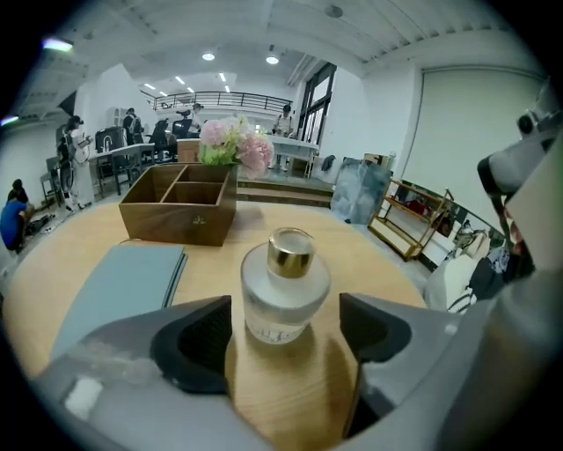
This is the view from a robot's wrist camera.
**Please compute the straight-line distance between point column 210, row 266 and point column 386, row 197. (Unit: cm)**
They're about 192.2 cm apart.

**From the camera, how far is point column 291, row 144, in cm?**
266.6 cm.

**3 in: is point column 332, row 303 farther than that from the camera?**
yep

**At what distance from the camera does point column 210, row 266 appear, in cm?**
It's about 18.1 cm away.

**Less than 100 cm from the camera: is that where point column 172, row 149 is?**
nope

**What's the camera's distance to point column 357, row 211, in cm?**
That's 167.5 cm.

